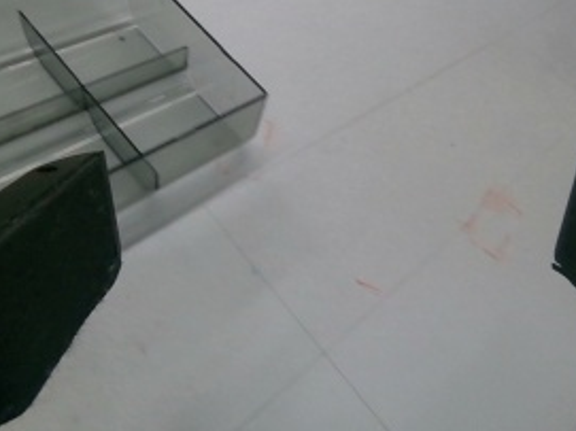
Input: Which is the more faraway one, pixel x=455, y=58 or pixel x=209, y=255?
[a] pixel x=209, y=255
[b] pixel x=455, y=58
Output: [b]
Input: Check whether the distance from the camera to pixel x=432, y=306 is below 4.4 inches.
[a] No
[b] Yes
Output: [a]
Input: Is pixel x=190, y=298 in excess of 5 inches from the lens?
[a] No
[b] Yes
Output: [b]
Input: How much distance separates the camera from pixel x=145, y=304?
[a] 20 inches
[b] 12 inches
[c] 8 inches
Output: [c]
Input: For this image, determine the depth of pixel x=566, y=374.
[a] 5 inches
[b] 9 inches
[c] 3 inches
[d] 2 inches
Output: [b]
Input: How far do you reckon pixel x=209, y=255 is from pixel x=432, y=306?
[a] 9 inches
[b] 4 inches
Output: [b]
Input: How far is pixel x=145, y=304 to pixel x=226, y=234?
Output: 2 inches
